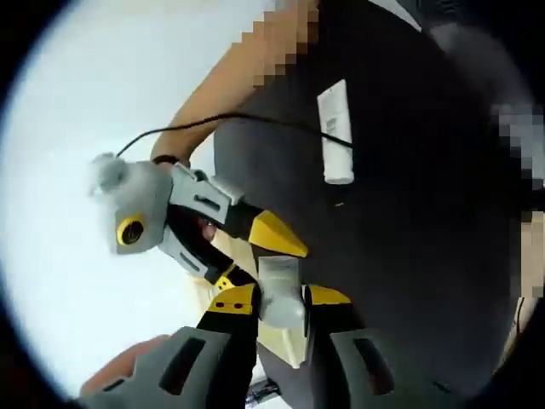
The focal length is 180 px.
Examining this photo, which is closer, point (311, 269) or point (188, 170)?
point (188, 170)

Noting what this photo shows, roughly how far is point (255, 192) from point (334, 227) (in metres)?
0.213

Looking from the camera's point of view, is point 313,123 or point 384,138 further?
point 313,123

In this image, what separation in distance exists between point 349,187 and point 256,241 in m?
0.107

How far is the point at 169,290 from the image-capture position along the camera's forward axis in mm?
461

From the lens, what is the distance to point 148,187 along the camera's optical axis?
0.372 ft

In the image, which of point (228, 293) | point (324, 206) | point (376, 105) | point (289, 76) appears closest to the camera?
point (228, 293)

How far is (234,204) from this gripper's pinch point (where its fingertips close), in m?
0.058

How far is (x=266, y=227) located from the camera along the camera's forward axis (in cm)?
12.8

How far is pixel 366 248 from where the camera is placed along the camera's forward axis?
0.516 ft

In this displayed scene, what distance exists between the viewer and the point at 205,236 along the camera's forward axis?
6.80 inches

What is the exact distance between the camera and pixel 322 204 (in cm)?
20.8

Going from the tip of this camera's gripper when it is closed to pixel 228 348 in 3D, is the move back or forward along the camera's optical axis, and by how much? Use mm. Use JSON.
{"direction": "back", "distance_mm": 77}

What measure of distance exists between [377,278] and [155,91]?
72.4 cm

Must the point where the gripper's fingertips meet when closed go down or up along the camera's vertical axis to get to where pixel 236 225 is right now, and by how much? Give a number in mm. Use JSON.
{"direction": "up", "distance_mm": 35}

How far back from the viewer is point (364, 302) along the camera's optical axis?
0.157m

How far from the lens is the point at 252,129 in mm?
361

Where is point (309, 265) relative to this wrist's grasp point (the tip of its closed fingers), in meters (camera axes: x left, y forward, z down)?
(-0.049, 0.112, 0.033)

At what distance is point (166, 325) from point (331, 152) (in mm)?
657

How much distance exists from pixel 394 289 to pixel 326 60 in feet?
0.879

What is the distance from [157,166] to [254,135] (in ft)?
0.844

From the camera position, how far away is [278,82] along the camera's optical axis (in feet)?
0.856

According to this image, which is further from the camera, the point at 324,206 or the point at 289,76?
the point at 289,76

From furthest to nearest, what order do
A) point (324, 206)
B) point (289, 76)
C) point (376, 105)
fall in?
point (289, 76) > point (324, 206) > point (376, 105)

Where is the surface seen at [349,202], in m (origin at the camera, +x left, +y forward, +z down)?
(-0.075, 0.173, -0.002)

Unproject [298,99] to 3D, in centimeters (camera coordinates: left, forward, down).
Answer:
(-3.2, 22.4, -15.0)

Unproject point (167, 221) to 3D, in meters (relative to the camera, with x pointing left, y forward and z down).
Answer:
(0.105, 0.152, 0.017)
